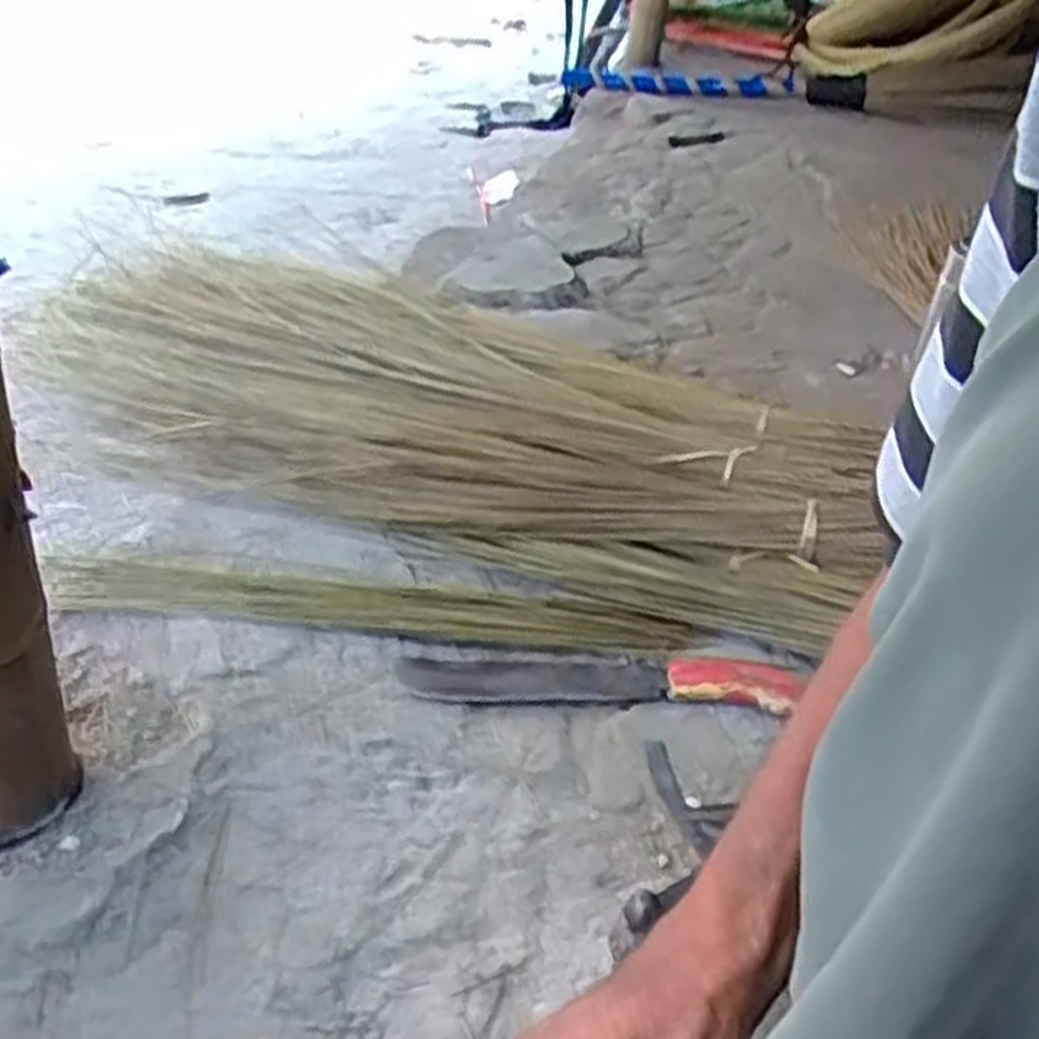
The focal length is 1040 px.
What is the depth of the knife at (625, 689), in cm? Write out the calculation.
Edges: (397, 674), (803, 686)
Physical size parallel to the image plane ≈ 30.6 cm
Size in the image = √((803 − 397)² + (686 − 674)²) = 406 px
Depth = focal length × physical size / size in the image = 1040 × 30.6 / 406 = 78.4 cm
